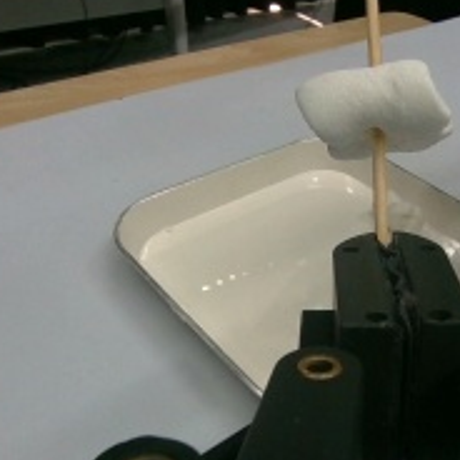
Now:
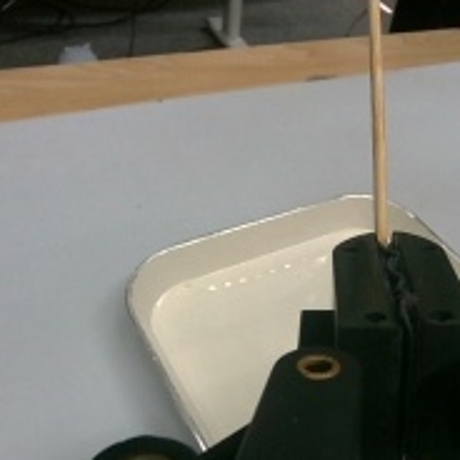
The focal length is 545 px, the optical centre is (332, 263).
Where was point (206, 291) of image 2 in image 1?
[188, 233]
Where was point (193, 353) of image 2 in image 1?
[184, 280]
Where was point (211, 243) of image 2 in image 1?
[185, 191]
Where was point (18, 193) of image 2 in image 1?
[4, 184]
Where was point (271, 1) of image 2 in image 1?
[216, 38]
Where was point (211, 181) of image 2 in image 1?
[178, 153]
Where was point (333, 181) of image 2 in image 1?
[290, 138]
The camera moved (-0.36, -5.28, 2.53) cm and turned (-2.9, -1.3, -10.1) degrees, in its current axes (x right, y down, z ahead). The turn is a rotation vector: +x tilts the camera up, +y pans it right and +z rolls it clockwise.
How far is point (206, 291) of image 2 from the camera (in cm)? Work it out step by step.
Same point in image 1: (188, 233)
Lens distortion: small
Without the rotation = (188, 233) rotated by (2.9, 1.3, 10.1) degrees = (210, 182)
Shift in y = 182 - 291 = -109 px
Pixels from centre = 182 - 263 = -81 px
Depth = (focal length * move down - pixels from centre * move ahead) / shift = (545 * (-5.28) - (-81) * 2.53) / (-109) = (-2877.6 - (-204.93)) / (-109) = -2672.67 / (-109) = 24.5 cm
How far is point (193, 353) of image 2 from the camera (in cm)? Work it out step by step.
Same point in image 1: (184, 280)
Lens distortion: small
Without the rotation = (184, 280) rotated by (2.9, 1.3, 10.1) degrees = (199, 228)
Shift in y = 228 - 353 = -125 px
Pixels from centre = 228 - 263 = -35 px
Depth = (focal length * move down - pixels from centre * move ahead) / shift = (545 * (-5.28) - (-35) * 2.53) / (-125) = (-2877.6 - (-88.55)) / (-125) = -2789.05 / (-125) = 22.3 cm
